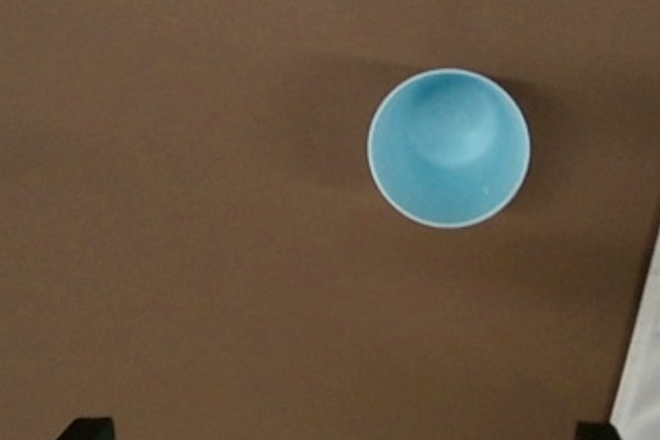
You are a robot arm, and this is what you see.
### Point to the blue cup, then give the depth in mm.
x=446, y=149, 439 mm

